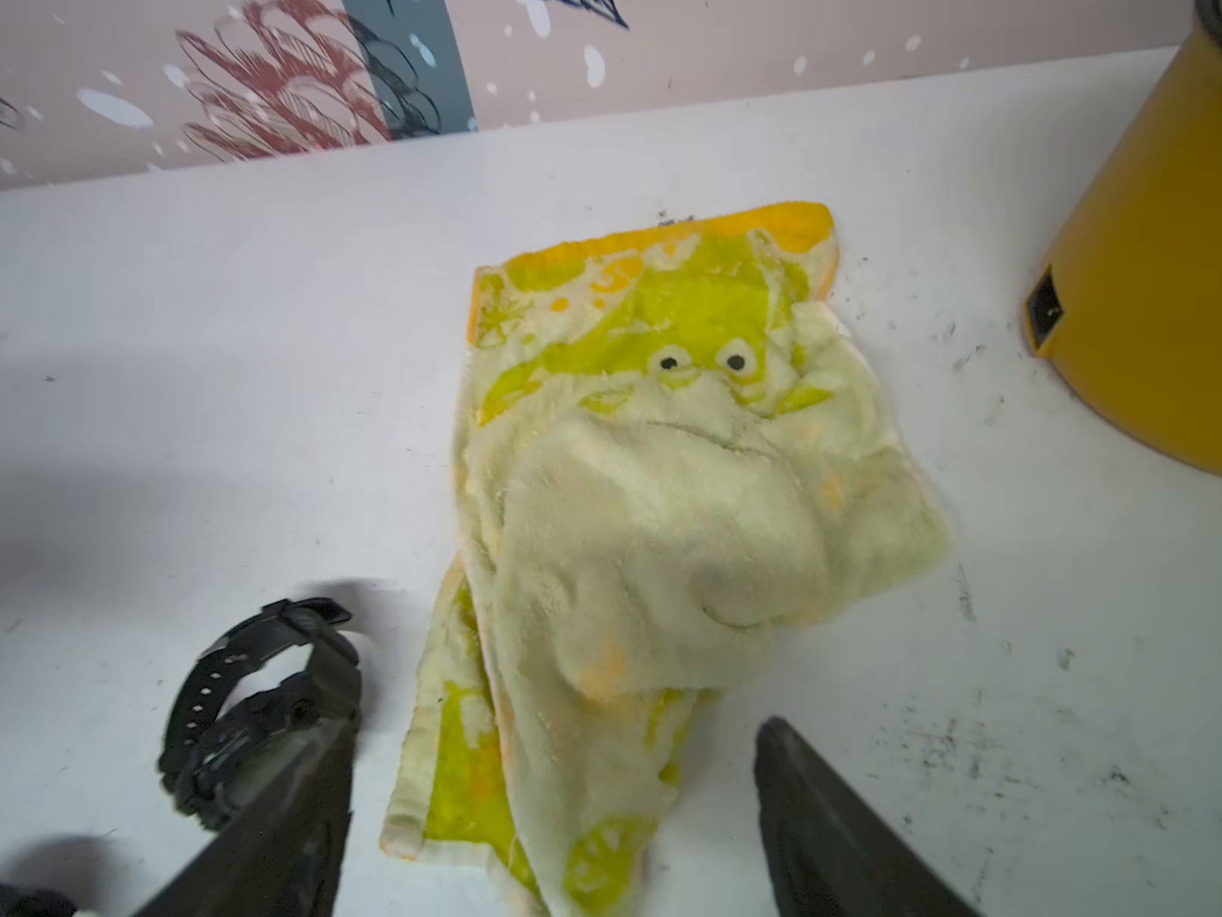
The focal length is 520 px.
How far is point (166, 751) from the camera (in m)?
0.197
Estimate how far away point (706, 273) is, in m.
0.299
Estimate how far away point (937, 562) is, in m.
0.210
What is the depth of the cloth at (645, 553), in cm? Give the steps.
Real span ≈ 17.7 cm
Opposite edges: (460, 522), (874, 592)
Span in the image = √((874 − 460)² + (592 − 522)²) = 420 px
Depth = focal length × real span ÷ span in the image = 520 × 17.7 ÷ 420 = 21.9 cm
